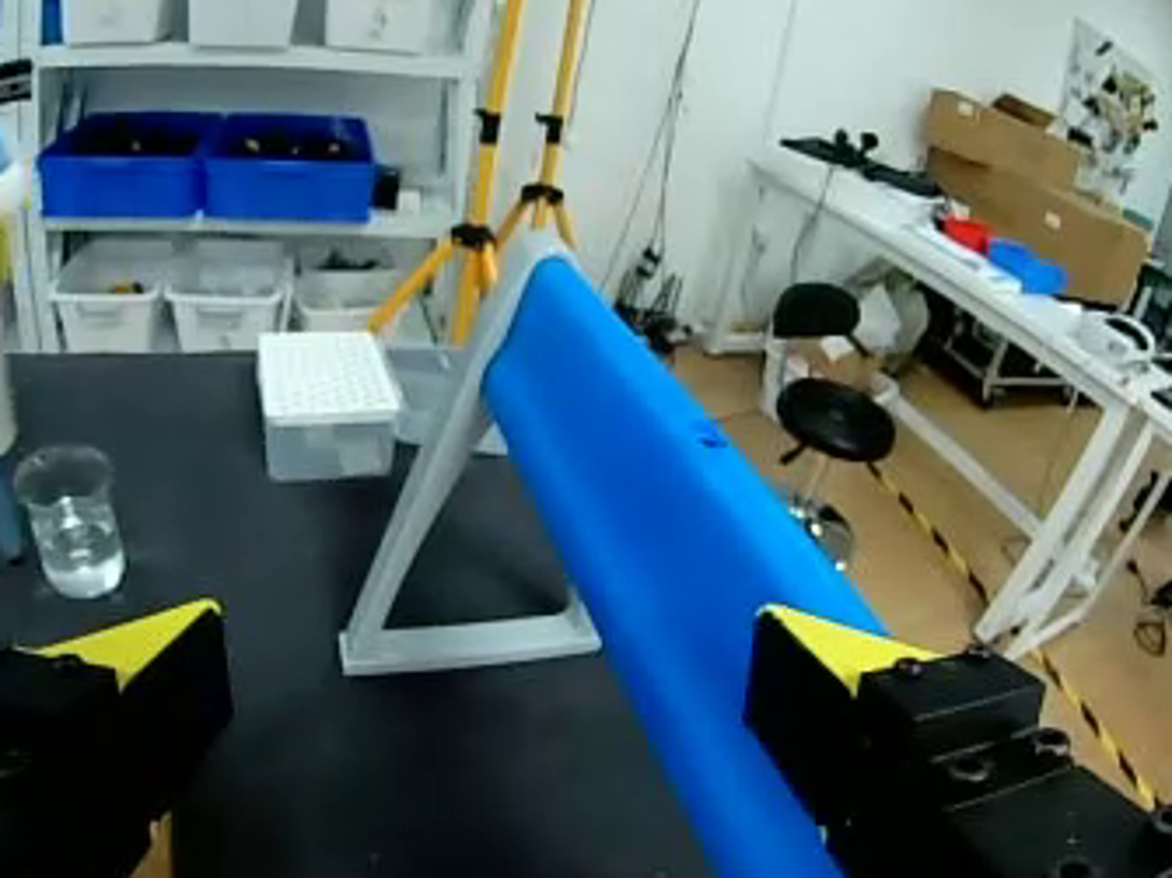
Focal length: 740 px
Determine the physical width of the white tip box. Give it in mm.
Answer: 106 mm
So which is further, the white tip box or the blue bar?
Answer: the white tip box
